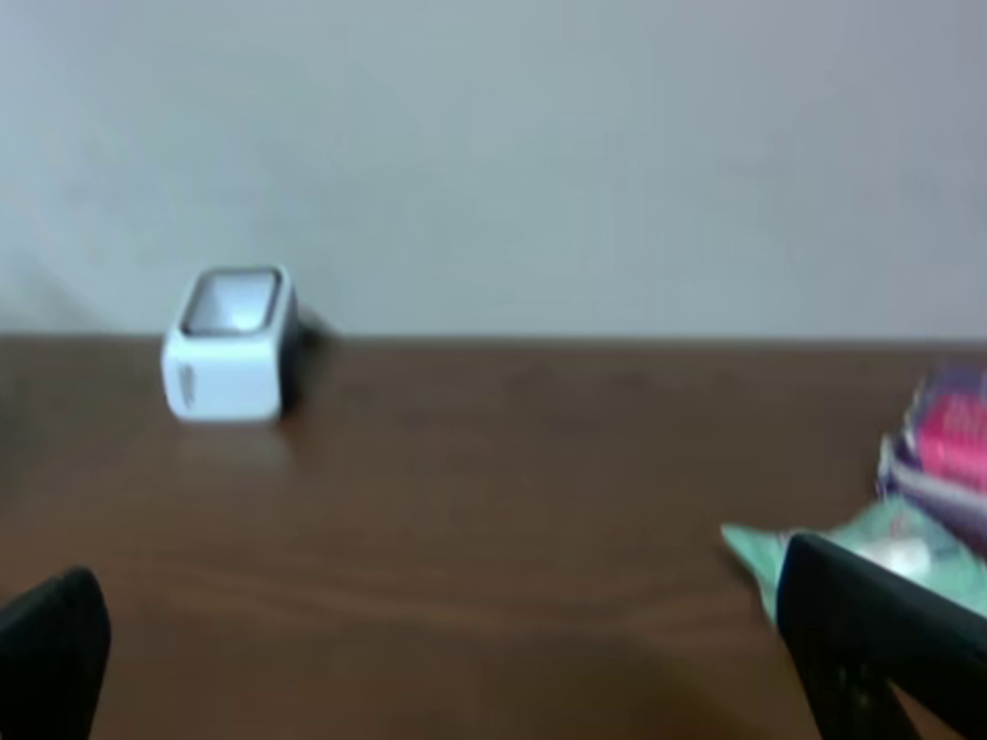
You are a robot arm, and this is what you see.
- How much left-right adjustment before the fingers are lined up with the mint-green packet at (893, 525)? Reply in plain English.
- With respect to the gripper tips, the lateral displacement of the mint-green packet at (893, 525) is 23.3 centimeters to the right.
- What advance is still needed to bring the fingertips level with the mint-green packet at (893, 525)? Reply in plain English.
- Measured along the approach axis, the fingertips are short of the mint-green packet at (893, 525) by 19.7 centimeters.
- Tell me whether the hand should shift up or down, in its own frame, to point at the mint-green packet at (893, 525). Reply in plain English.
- In the gripper's own frame, pointing straight at the mint-green packet at (893, 525) requires the gripper to move down.
